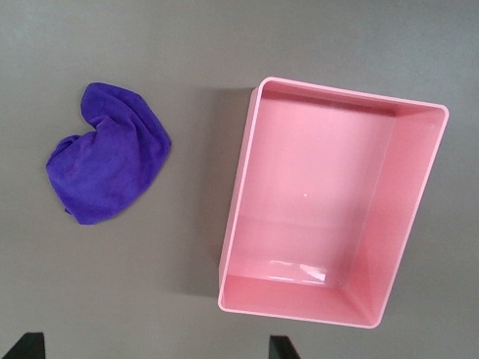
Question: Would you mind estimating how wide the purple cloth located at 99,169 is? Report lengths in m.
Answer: Around 0.140m

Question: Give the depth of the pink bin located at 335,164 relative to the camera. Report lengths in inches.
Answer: Around 22.9in

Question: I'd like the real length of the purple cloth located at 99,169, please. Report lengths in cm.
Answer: Around 20.9cm

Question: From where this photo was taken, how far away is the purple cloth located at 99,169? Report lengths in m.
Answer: Around 0.551m

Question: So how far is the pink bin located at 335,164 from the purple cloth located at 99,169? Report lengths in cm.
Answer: Around 35.6cm

